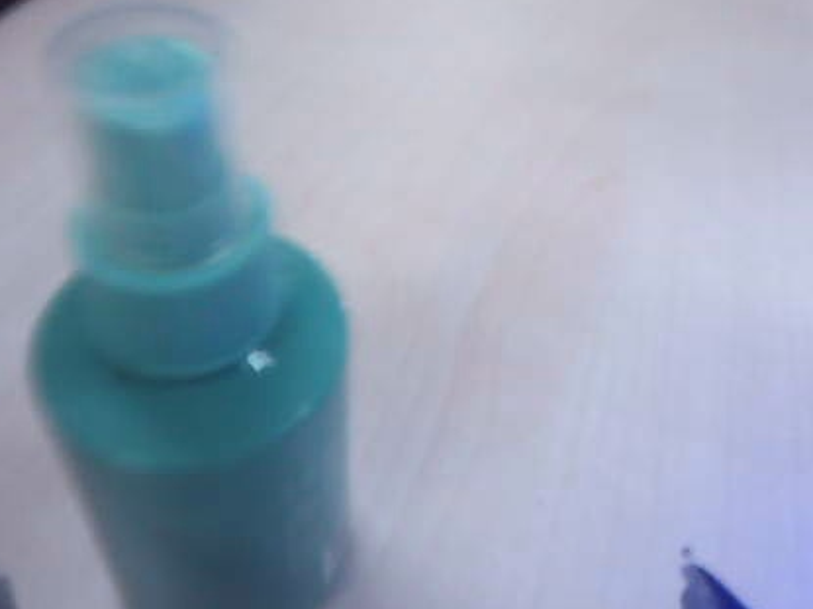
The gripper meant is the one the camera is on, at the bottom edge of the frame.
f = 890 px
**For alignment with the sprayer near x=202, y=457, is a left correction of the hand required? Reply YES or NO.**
YES

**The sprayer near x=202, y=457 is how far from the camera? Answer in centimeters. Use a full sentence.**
Relative to the camera, the sprayer near x=202, y=457 sits at a depth of 11.5 centimetres.

